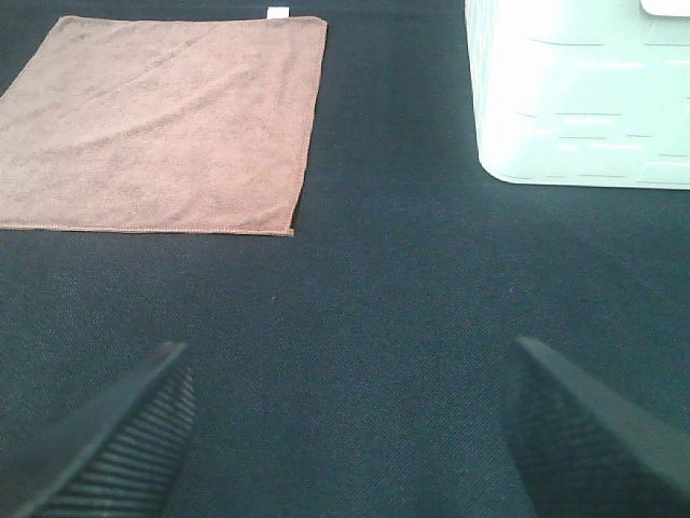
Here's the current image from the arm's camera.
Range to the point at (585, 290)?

Approx. 39.9cm

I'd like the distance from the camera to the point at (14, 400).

Approx. 35.8cm

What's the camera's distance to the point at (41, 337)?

Approx. 38.7cm

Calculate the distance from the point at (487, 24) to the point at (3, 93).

Approx. 48.2cm

